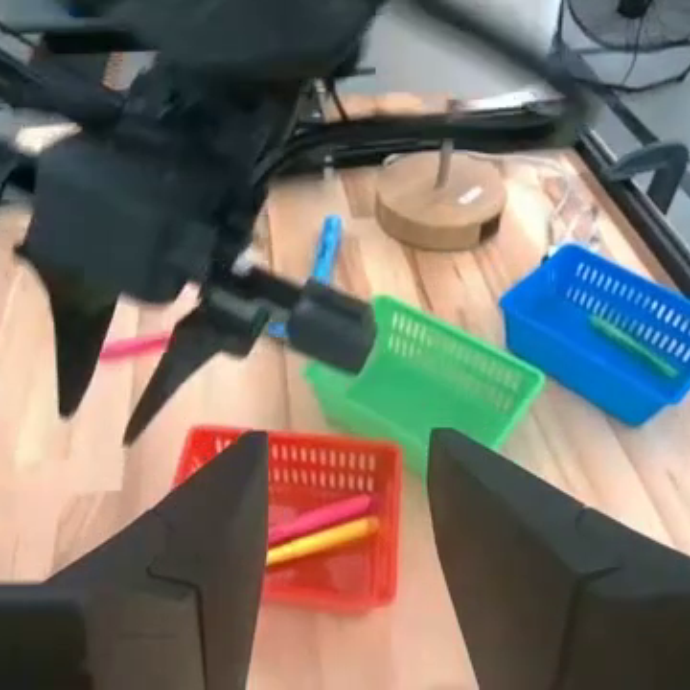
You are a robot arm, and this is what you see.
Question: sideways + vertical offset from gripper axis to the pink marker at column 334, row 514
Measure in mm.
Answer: Right 18 millimeters, down 210 millimeters

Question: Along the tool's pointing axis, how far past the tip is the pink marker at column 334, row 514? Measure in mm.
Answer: 276 millimeters

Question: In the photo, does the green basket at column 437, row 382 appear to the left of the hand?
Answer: Nope

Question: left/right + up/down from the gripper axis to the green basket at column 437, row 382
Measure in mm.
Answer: Right 113 millimeters, down 159 millimeters

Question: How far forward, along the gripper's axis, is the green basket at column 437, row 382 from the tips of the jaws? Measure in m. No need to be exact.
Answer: 0.39 meters

